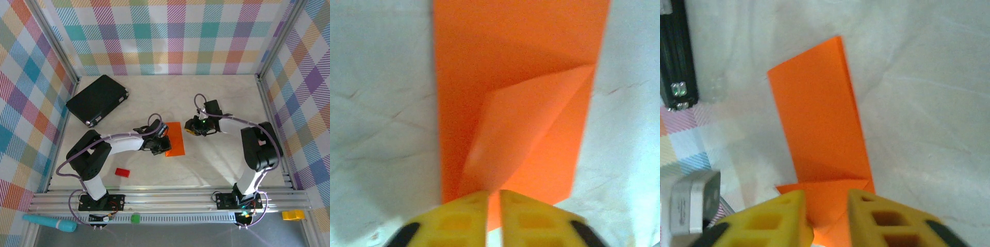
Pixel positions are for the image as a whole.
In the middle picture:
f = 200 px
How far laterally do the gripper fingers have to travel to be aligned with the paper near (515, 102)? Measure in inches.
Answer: It's 0.4 inches to the right.
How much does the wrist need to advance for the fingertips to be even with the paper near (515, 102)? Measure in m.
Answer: 0.024 meters in the pointing direction.
